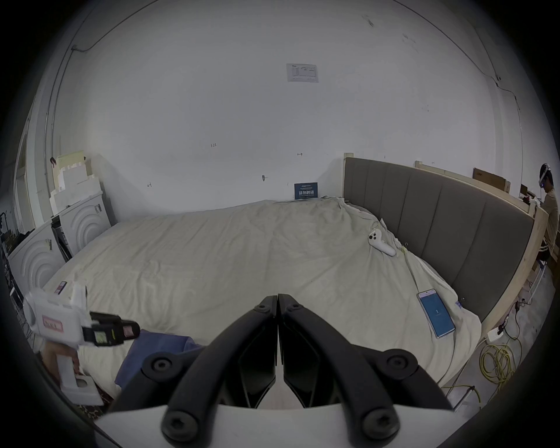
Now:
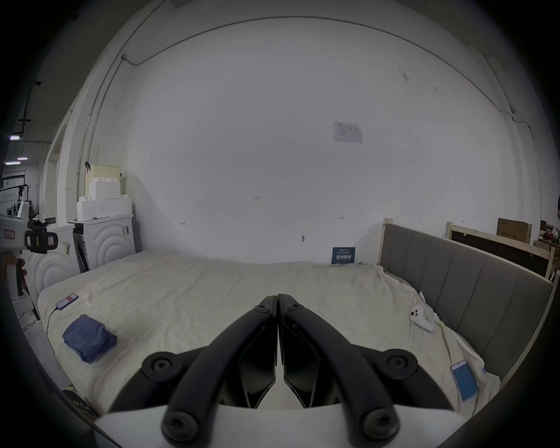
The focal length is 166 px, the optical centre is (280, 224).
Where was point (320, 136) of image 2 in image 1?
[272, 78]
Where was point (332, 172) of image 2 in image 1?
[286, 111]
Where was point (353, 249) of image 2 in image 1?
[315, 184]
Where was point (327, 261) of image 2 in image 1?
[290, 198]
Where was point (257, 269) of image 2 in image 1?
[221, 212]
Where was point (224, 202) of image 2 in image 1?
[183, 155]
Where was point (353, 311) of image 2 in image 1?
[309, 236]
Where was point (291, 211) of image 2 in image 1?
[248, 152]
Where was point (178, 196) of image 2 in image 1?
[140, 160]
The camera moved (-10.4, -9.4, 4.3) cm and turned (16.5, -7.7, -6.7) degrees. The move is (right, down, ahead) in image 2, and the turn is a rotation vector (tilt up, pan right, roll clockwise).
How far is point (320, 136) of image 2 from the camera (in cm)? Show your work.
Match in image 1: (272, 78)
Lens distortion: too large to triangulate
Depth ≈ 105.7 cm
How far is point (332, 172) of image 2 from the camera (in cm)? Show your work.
Match in image 1: (286, 111)
Lens distortion: too large to triangulate
Depth ≈ 108.8 cm
